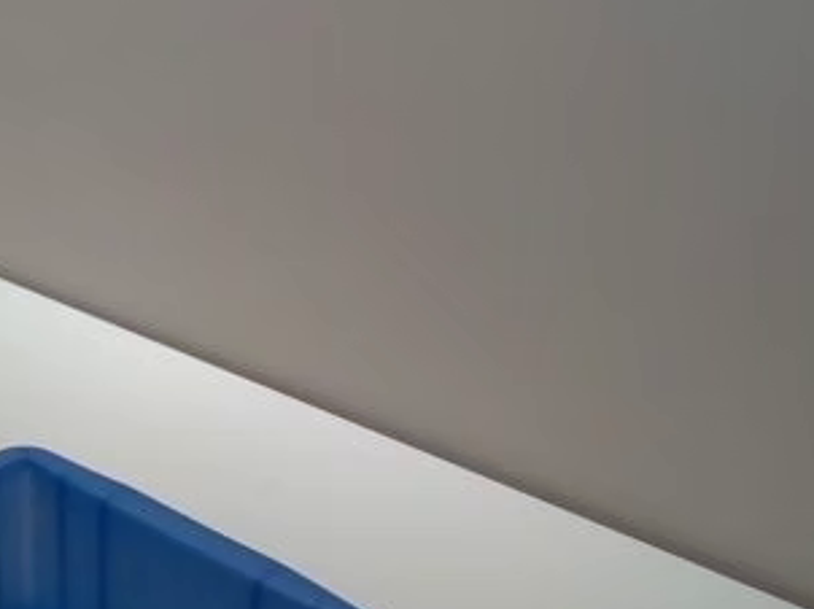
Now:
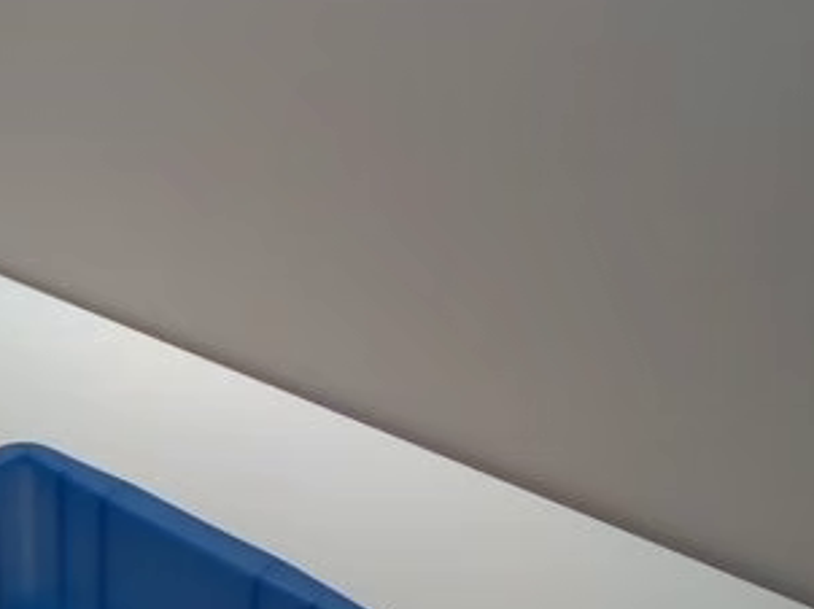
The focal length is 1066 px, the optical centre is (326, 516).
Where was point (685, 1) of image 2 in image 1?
[683, 5]
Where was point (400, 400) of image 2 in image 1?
[399, 403]
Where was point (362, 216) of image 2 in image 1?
[361, 220]
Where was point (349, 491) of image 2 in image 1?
[348, 494]
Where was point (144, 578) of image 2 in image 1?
[143, 581]
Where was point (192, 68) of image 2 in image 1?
[191, 72]
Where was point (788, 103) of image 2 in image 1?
[786, 107]
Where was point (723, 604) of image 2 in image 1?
[722, 607]
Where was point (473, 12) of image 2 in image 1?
[471, 16]
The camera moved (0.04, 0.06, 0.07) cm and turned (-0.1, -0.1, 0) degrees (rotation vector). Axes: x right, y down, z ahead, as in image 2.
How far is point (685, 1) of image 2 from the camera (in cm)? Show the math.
In image 1: (683, 5)
Lens distortion: small
With the camera's turn undone = (683, 5) rotated by (0.1, 0.1, 0) degrees = (685, 2)
Parallax in y = 2 - 1 = 1 px, too small to triangulate
Depth: about 45.8 cm
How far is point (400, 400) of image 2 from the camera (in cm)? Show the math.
In image 1: (399, 403)
Lens distortion: small
With the camera's turn undone = (399, 403) rotated by (0.1, 0.1, 0) degrees = (401, 401)
Parallax in x = 401 - 400 = 1 px, too small to triangulate
Depth: about 62.0 cm
